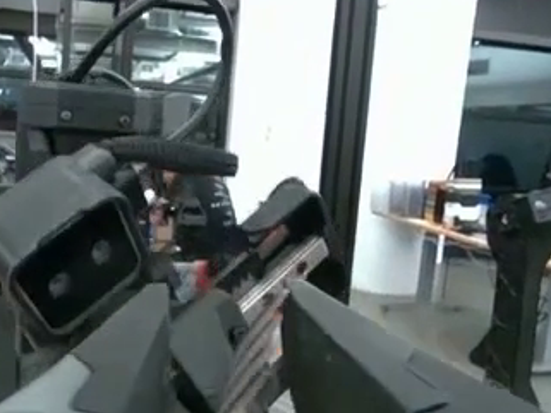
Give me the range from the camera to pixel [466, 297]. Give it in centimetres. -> About 528.8 cm from the camera.
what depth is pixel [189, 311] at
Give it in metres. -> About 0.205 m.
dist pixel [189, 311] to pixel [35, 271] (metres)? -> Straight line: 0.060 m.
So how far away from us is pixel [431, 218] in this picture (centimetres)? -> Pixel [431, 218] sits about 469.2 cm away.
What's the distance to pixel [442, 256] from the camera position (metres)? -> Estimated at 5.051 m.
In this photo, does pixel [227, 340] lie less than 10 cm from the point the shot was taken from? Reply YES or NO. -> NO
